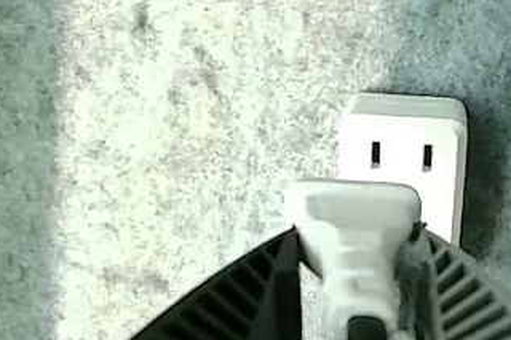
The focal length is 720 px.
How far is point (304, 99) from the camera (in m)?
0.190
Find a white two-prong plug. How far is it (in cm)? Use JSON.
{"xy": [353, 224], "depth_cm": 13.0}
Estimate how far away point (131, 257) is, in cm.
21.1
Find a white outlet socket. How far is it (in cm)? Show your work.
Location: (403, 147)
Edges: (337, 163), (464, 172)
Apparent size = √((464 - 337)² + (172 - 163)²) = 127 px
Physical size ≈ 3.0 cm
Distance from the camera = focal length · physical size / apparent size = 720 · 3.0 / 127 = 17.0 cm
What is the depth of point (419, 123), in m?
0.165
